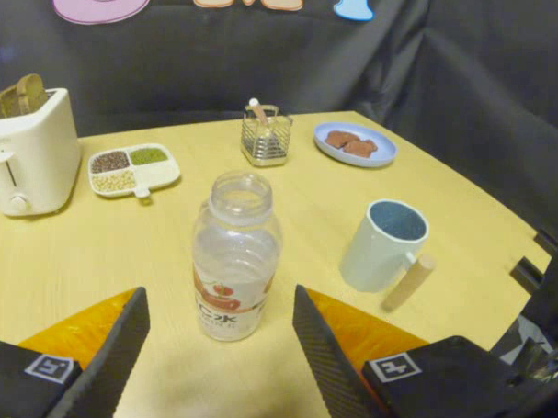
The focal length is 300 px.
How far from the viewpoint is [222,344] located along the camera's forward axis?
0.266 meters

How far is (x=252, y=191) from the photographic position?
0.177m

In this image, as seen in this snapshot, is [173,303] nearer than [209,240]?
No

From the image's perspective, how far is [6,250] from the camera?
27.3 cm

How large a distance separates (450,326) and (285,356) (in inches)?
8.42

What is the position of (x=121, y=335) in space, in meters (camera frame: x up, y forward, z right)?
(-0.060, 0.098, -0.059)

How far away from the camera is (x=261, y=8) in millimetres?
642

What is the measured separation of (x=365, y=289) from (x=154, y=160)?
0.409m

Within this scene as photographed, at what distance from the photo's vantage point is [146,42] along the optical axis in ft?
1.880

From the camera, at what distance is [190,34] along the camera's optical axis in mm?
610

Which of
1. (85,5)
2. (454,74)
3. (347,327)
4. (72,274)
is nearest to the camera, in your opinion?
(347,327)

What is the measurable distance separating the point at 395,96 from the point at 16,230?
1221 mm

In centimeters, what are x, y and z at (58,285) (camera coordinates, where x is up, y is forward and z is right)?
(-10.9, 26.6, -24.3)

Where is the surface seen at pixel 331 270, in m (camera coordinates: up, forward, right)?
(-0.090, 0.373, 0.068)

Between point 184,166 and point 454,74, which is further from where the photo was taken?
point 454,74

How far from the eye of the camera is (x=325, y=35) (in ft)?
2.561

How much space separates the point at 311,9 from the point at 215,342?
945mm

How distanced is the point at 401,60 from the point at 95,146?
1.116m

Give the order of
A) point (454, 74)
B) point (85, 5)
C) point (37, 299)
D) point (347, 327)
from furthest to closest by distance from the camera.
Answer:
1. point (454, 74)
2. point (85, 5)
3. point (37, 299)
4. point (347, 327)

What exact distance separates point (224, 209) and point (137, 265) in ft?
0.710

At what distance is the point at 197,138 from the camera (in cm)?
60.5

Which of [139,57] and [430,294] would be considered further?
[139,57]

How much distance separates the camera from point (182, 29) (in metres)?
0.592
